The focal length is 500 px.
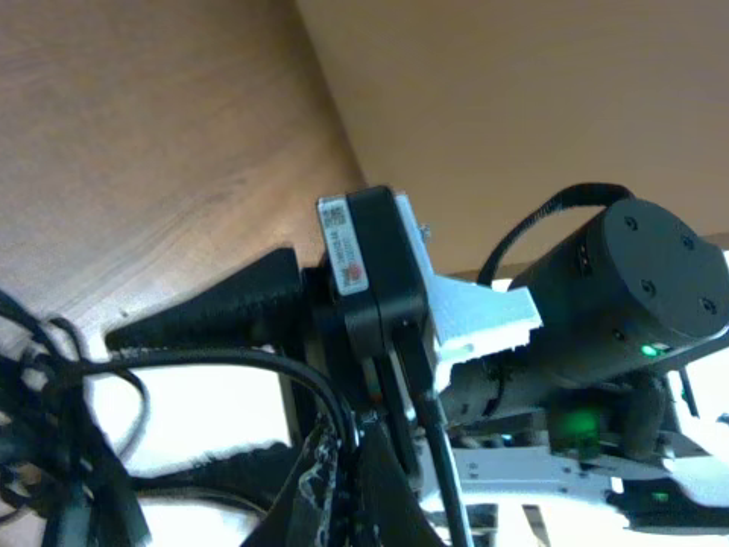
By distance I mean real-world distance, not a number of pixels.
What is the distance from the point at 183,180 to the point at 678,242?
468 millimetres

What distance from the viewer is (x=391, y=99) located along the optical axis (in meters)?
0.884

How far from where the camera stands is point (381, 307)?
127 millimetres

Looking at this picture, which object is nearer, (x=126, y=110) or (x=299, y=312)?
(x=299, y=312)

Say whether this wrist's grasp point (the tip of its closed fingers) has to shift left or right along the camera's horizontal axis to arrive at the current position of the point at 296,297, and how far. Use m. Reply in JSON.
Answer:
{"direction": "left", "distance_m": 0.023}

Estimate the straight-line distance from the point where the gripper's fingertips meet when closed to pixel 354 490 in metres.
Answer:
0.025

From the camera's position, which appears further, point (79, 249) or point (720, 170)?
point (720, 170)

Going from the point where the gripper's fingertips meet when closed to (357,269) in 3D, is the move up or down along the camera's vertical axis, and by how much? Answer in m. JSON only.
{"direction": "up", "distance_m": 0.035}

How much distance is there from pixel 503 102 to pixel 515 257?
0.306 meters

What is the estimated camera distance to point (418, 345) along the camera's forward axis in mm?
133

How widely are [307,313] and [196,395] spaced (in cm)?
35.0

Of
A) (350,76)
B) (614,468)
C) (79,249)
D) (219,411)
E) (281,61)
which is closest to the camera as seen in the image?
(614,468)

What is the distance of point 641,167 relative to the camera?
2.708 feet

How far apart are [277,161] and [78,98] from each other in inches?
11.97

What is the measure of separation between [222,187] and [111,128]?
0.493 ft

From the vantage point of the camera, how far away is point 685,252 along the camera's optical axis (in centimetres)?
17.9

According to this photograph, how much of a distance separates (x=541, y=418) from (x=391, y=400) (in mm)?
124

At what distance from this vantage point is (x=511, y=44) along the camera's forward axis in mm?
783

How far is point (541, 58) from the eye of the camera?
781 mm

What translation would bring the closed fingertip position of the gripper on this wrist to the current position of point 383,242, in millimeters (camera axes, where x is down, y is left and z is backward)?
(-42, -7, -41)

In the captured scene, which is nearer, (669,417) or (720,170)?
(669,417)

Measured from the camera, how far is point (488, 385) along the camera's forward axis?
21.1cm

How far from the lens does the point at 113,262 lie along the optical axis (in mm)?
427

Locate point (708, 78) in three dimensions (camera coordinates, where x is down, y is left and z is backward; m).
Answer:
(-0.289, -0.509, -0.729)

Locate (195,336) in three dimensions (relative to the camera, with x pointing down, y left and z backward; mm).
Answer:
(24, 64, -185)

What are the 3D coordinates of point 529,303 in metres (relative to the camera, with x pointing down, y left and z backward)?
(0.008, -0.046, -0.139)

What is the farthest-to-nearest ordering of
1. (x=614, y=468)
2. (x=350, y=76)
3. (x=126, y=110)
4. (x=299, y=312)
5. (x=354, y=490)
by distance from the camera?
1. (x=350, y=76)
2. (x=126, y=110)
3. (x=614, y=468)
4. (x=299, y=312)
5. (x=354, y=490)
